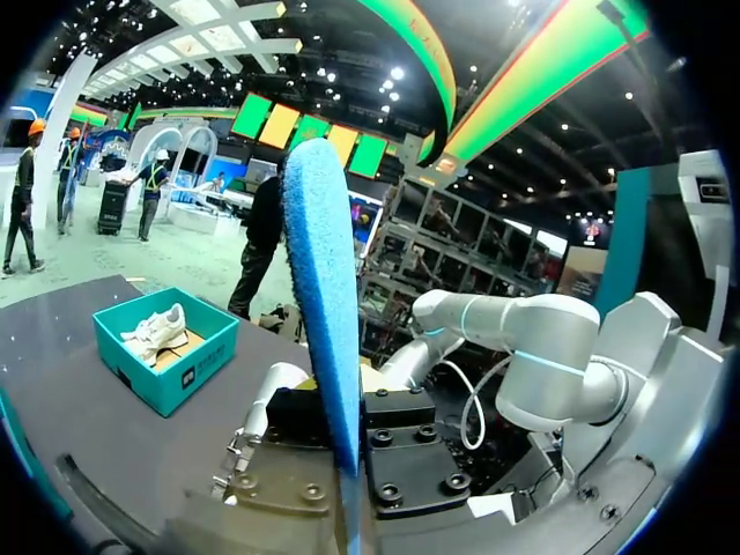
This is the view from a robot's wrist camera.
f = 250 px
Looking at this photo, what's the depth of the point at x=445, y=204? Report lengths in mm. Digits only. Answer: 2052
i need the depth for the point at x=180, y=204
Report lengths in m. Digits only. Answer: 3.969
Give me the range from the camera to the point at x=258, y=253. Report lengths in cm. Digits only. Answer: 174.0
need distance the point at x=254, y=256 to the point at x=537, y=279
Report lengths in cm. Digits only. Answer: 269.2
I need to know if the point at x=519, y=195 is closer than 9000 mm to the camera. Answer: yes
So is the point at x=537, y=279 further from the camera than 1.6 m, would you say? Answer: yes
